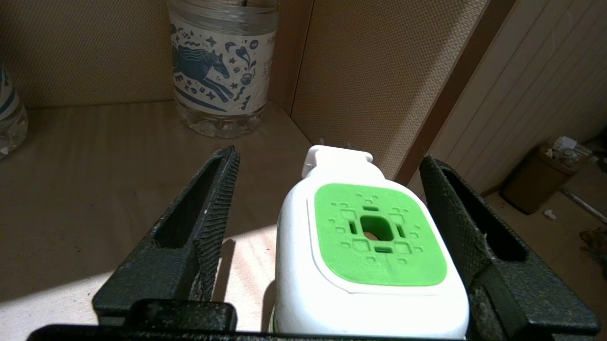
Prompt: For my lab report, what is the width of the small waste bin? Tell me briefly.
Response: Close to 0.20 m.

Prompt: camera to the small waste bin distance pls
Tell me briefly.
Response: It's roughly 1.31 m from the lens.

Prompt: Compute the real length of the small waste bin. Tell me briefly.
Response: It comes to about 0.28 m.

